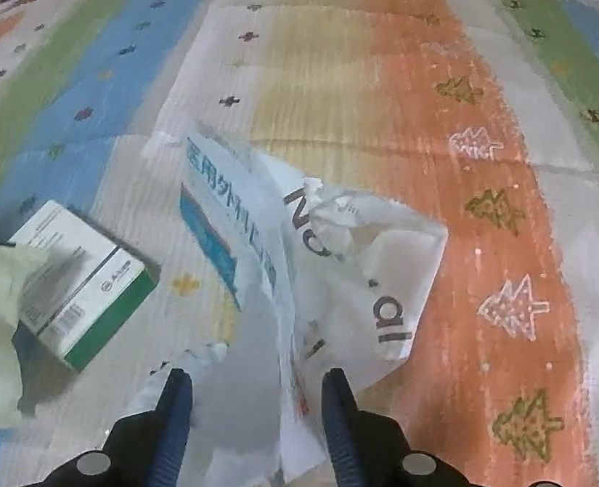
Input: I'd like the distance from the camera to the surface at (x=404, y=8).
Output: Looks like 46.6 centimeters.
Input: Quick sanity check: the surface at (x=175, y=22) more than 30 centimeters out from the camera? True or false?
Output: True.
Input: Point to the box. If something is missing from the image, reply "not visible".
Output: (x=86, y=278)
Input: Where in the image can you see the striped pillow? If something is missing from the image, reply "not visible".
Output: not visible
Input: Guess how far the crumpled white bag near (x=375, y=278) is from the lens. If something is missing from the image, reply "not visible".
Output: 19.2 centimeters, roughly.
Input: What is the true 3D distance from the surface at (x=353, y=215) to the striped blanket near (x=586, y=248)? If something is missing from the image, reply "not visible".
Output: 18.3 centimeters
